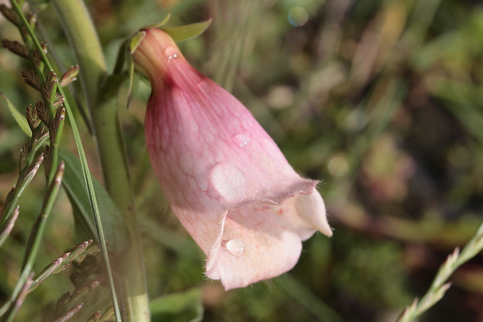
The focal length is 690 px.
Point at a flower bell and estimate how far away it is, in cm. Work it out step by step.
Position in the image: (223, 171)
Opposite edges: (143, 37), (285, 271)
Apparent size = sqrt((285 - 143)^2 + (271 - 37)^2) = 274 px
True size: about 4.2 cm
Depth = focal length * true size / apparent size = 690 * 4.2 / 274 = 10.6 cm
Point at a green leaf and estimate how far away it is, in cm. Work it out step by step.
Position in the image: (85, 207)
Opposite edges: (58, 149), (122, 249)
Apparent size = sqrt((122 - 58)^2 + (249 - 149)^2) = 119 px
True size: about 1.9 cm
Depth = focal length * true size / apparent size = 690 * 1.9 / 119 = 11.0 cm
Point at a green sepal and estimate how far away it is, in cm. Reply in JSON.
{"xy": [188, 31], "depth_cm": 11.4}
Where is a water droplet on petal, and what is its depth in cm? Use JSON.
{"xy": [228, 182], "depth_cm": 10.2}
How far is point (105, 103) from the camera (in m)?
0.11
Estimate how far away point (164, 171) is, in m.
0.11
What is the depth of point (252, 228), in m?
0.11
